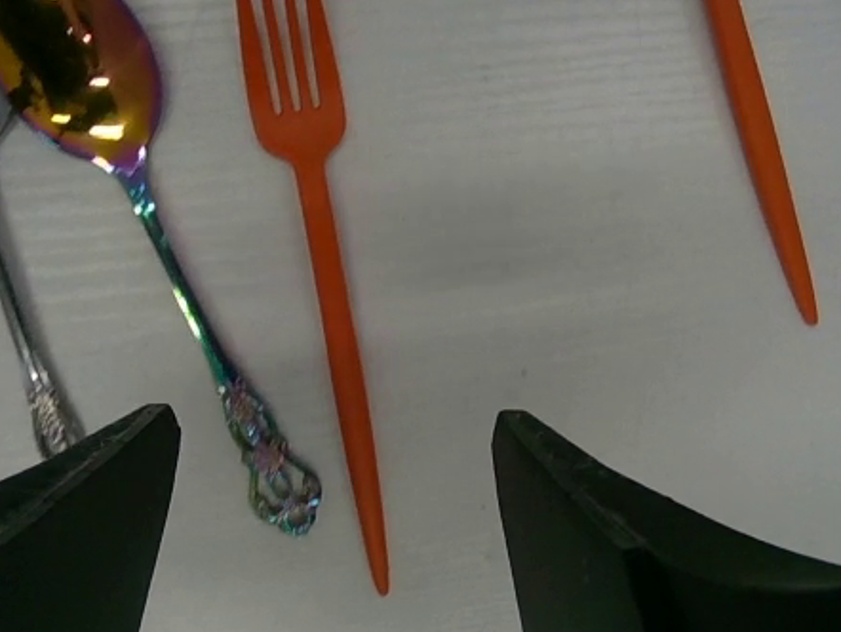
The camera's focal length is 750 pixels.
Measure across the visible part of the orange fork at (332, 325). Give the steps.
Actual size: about 15.1 cm
Edges: (288, 60), (376, 589)
Size in the image = sqrt((376 - 288)^2 + (589 - 60)^2) = 536 px
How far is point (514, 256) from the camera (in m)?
0.20
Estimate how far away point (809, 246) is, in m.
0.21
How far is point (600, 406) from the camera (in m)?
0.22
